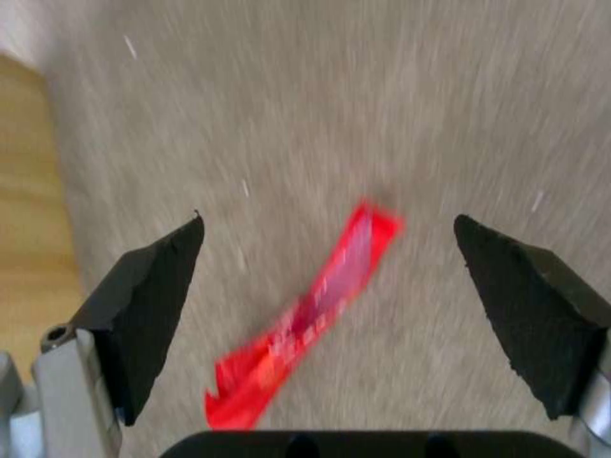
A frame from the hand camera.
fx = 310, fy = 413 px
Q: I want to know how far the wrapper at (305, 324) is from the camera.
A: Its depth is about 29 cm.
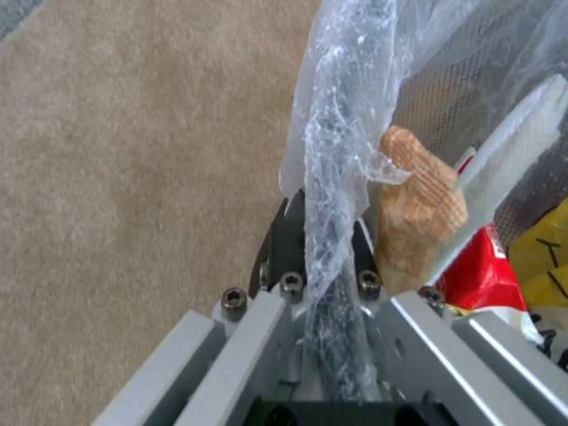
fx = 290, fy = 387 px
Q: I want to know how far the spot at pixel (128, 331) is from the camera.
A: Its depth is about 33 cm.
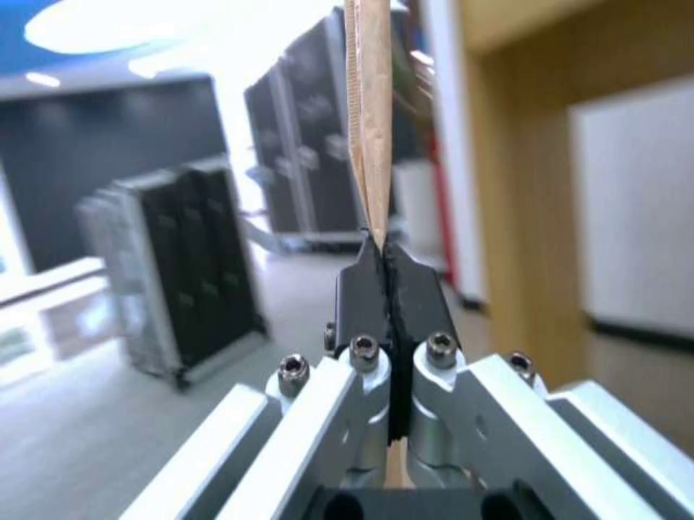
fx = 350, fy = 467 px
Q: I want to know how far the spot at pixel (132, 209) is from the camera.
A: Its depth is about 142 cm.
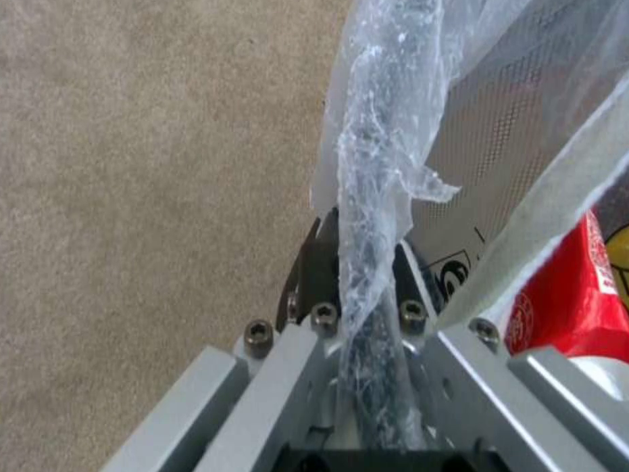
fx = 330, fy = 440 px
Q: I want to know how far the spot at pixel (190, 229) is from the camera.
A: Its depth is about 36 cm.
